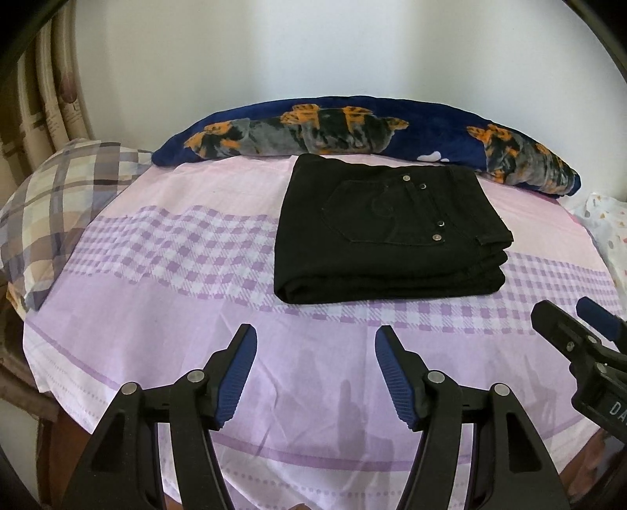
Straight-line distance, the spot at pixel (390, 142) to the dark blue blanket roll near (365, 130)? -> Looks like 0.055 m.
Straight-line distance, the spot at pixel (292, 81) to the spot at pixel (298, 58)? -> Looks like 0.061 m.
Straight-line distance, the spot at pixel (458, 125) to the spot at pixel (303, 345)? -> Looks like 0.483 m.
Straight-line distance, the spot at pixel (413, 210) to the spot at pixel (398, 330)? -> Looks like 0.146 m.
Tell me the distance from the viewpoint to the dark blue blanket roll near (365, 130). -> The camera is 0.388 m from the dark blue blanket roll near (365, 130).
